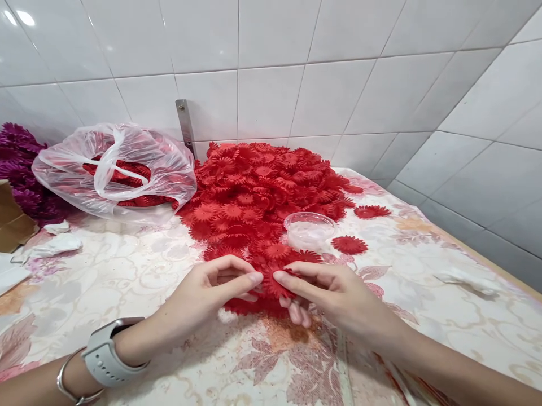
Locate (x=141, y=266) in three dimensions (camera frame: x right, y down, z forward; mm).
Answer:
(-202, 135, 239)

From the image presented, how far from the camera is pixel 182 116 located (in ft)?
1.427

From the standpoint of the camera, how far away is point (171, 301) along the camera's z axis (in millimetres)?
143

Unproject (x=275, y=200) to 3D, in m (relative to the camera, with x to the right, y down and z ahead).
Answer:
(0.005, -0.007, 0.354)

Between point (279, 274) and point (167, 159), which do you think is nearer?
point (279, 274)

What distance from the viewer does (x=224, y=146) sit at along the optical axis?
0.339 meters

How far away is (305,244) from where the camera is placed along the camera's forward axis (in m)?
0.291

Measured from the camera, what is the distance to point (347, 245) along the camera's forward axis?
13.11 inches

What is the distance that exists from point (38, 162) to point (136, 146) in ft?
0.594

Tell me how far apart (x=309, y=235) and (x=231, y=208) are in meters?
0.133

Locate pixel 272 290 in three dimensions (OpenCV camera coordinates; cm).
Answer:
(0.0, 11.6, 18.6)

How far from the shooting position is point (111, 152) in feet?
0.770

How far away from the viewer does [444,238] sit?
0.393 meters

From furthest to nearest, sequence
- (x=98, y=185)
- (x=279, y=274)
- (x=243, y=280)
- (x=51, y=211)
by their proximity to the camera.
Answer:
1. (x=51, y=211)
2. (x=98, y=185)
3. (x=279, y=274)
4. (x=243, y=280)

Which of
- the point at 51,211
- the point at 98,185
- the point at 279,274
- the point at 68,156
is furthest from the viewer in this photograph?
the point at 51,211

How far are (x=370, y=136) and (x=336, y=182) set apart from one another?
32.4 centimetres

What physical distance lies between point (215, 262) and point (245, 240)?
12.4 cm

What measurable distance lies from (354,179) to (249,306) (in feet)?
1.688

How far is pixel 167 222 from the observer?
326 millimetres

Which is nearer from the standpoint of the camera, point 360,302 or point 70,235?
point 360,302

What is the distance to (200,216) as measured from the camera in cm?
28.5

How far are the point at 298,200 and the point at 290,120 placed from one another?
1.062 ft

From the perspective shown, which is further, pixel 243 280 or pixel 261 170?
pixel 261 170
